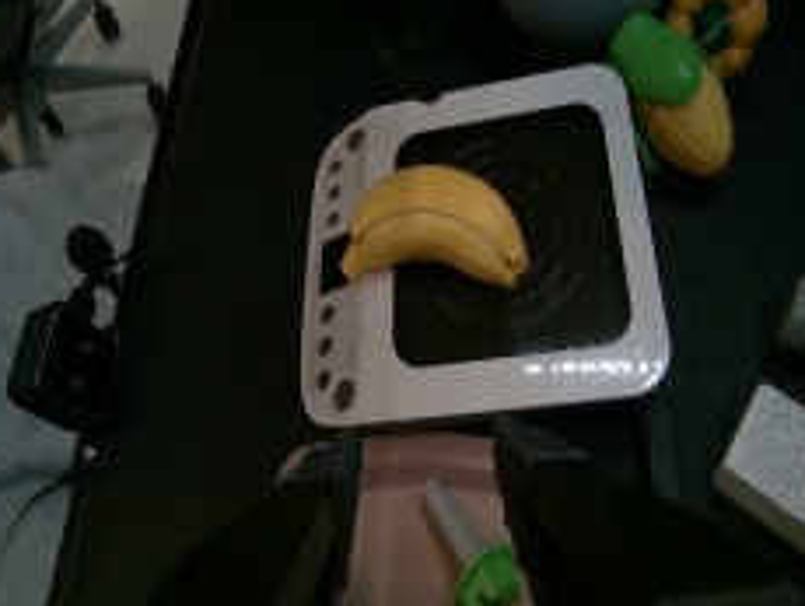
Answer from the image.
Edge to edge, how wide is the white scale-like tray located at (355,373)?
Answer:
18 centimeters.
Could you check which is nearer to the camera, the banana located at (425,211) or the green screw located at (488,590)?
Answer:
The green screw.
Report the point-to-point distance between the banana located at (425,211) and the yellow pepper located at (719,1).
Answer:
21 centimeters.
